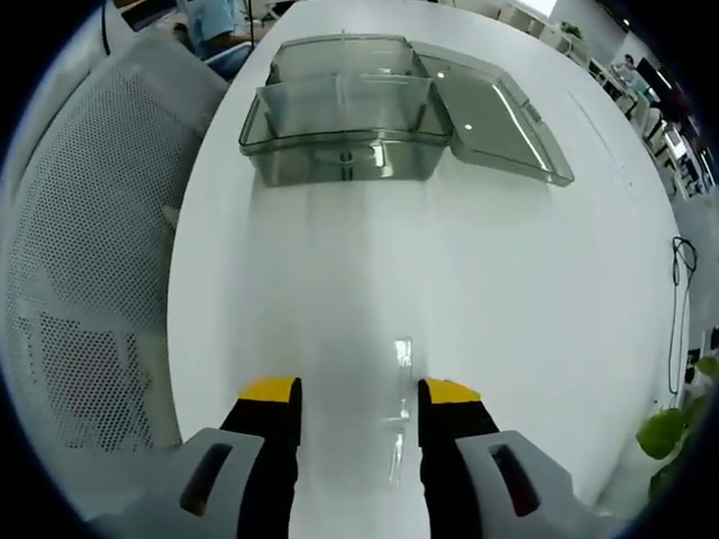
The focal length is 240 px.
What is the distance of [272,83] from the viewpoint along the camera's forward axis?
0.12m

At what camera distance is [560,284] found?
0.13m

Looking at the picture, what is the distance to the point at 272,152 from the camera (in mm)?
104

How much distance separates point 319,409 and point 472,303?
106mm

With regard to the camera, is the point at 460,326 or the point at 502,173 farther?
the point at 502,173

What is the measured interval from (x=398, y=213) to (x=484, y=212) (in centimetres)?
6.1

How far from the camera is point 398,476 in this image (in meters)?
0.10

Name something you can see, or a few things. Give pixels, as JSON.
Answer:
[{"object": "box", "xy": [343, 128]}, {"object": "mesh chair", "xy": [90, 247]}]

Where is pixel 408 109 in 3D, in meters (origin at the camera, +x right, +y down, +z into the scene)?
(0.033, -0.115, 0.134)

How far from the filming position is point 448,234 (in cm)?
13.8

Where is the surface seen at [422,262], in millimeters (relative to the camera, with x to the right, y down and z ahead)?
(36, -7, 134)

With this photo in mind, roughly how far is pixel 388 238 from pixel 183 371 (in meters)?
0.16

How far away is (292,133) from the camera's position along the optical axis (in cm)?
15.4

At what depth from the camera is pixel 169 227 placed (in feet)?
0.48

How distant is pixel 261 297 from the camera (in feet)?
0.42

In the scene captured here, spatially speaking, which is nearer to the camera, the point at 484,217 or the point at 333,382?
the point at 333,382

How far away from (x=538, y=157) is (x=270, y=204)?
204mm
